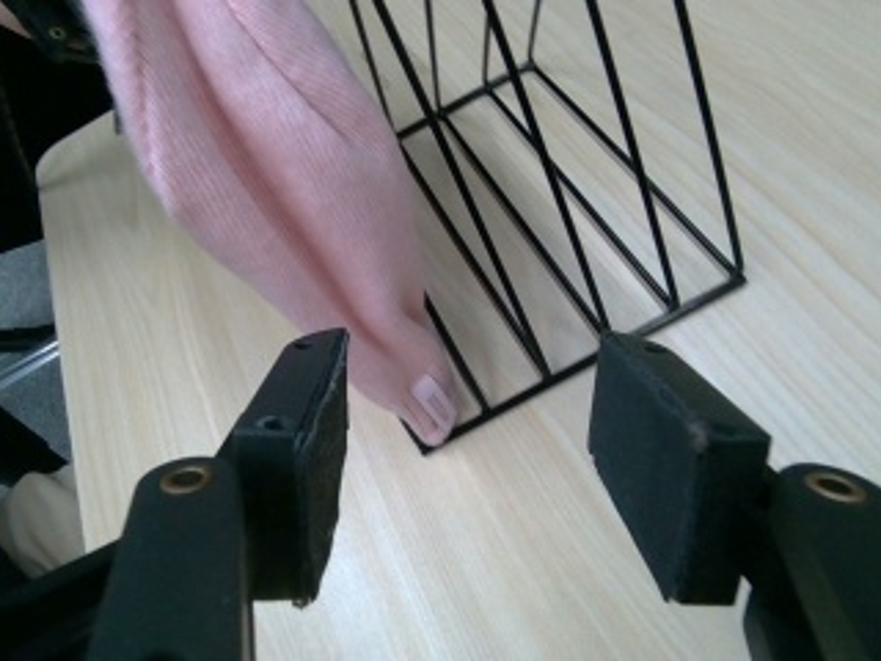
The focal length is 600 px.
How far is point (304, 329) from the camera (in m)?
0.193
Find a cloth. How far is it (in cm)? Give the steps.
Location: (271, 177)
Edge pixels: (212, 255), (391, 136)
Size in the image = √((391 − 212)² + (255 − 136)²) = 215 px
Physical size ≈ 6.2 cm
Distance from the camera = focal length × physical size ÷ size in the image = 600 × 6.2 ÷ 215 = 17.3 cm
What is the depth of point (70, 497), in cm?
42.4
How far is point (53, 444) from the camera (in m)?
1.187
